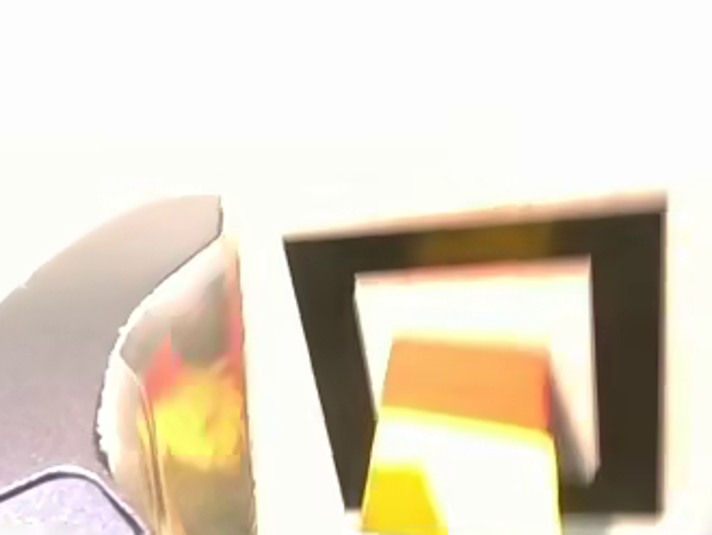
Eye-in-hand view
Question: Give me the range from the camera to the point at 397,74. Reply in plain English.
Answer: The range from the camera to the point at 397,74 is 8.2 inches.

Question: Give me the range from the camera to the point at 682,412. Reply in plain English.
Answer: The range from the camera to the point at 682,412 is 9.6 inches.

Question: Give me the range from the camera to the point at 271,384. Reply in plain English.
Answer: The range from the camera to the point at 271,384 is 10.3 inches.

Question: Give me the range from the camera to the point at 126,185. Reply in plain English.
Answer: The range from the camera to the point at 126,185 is 9.3 inches.

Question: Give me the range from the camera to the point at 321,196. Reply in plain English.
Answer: The range from the camera to the point at 321,196 is 9.0 inches.

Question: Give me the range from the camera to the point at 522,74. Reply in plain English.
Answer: The range from the camera to the point at 522,74 is 8.1 inches.

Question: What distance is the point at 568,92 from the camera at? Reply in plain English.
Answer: The depth of the point at 568,92 is 8.1 inches.

